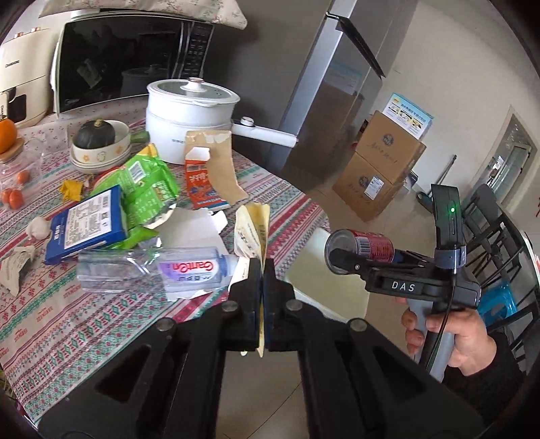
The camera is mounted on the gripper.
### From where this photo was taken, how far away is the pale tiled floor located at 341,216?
113.0cm

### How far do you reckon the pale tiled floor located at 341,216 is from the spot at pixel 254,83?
84.1cm

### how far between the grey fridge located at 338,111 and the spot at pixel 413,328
80.4cm

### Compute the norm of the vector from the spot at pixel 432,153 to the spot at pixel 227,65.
266.1cm

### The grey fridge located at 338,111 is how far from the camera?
73.2cm

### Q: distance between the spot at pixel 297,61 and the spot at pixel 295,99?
12.9cm

